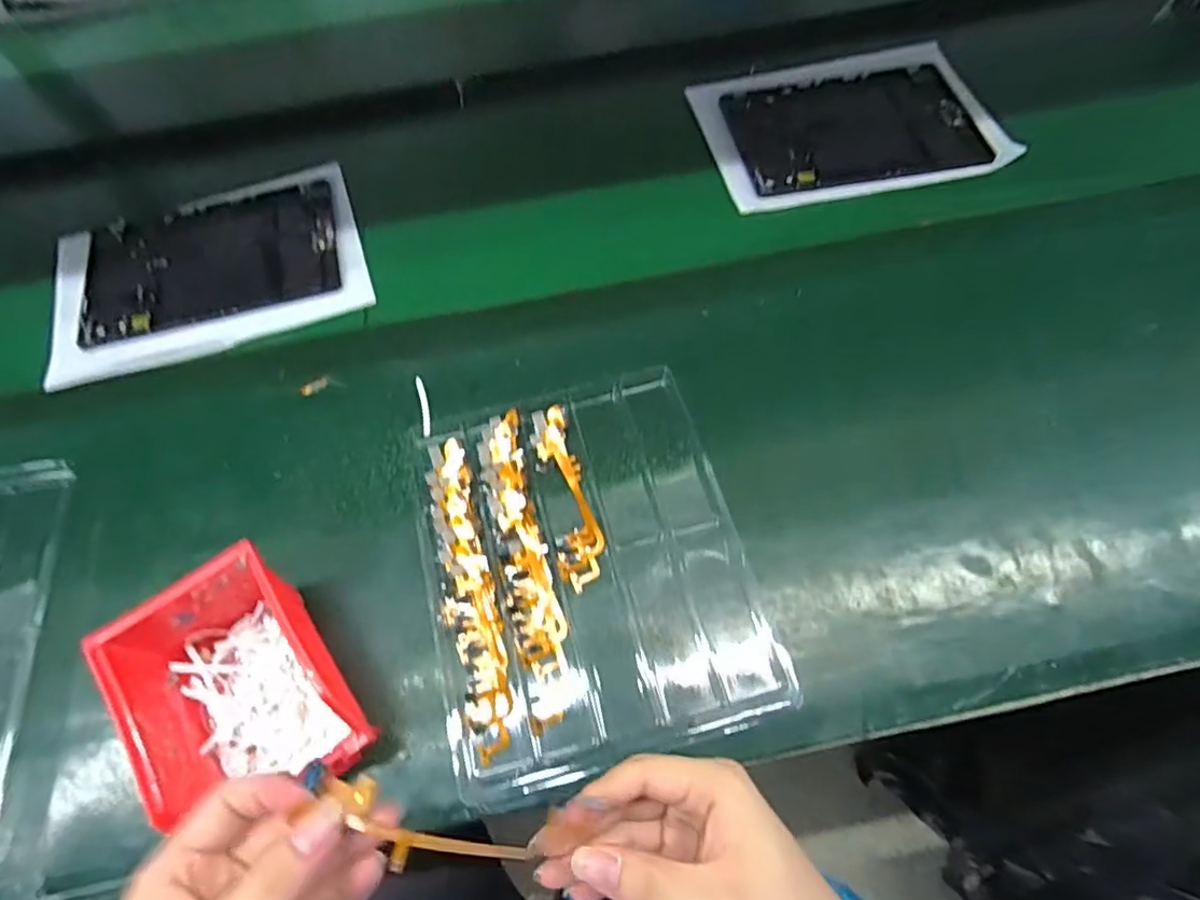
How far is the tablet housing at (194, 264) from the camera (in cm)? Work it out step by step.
Opposite edges: (83, 291), (337, 236)
Actual span ≈ 24.7 cm
Span in pixels = √((337 - 83)² + (291 - 236)²) = 260 px
Focal length ≈ 620 px
Depth = focal length × actual span / span in pixels = 620 × 24.7 / 260 = 58.9 cm
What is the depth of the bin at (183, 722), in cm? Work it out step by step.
Opposite edges: (221, 551), (346, 771)
Actual span ≈ 15.2 cm
Span in pixels = √((346 - 221)² + (771 - 551)²) = 253 px
Depth = focal length × actual span / span in pixels = 620 × 15.2 / 253 = 37.2 cm
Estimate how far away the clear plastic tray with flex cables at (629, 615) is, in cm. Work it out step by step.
Opposite edges: (511, 405), (632, 753)
Actual span ≈ 25.9 cm
Span in pixels = √((632 - 511)² + (753 - 405)²) = 368 px
Depth = focal length × actual span / span in pixels = 620 × 25.9 / 368 = 43.6 cm
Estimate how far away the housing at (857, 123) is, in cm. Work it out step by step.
Opposite edges: (735, 147), (969, 112)
Actual span ≈ 24.2 cm
Span in pixels = √((969 - 735)² + (147 - 112)²) = 237 px
Depth = focal length × actual span / span in pixels = 620 × 24.2 / 237 = 63.3 cm
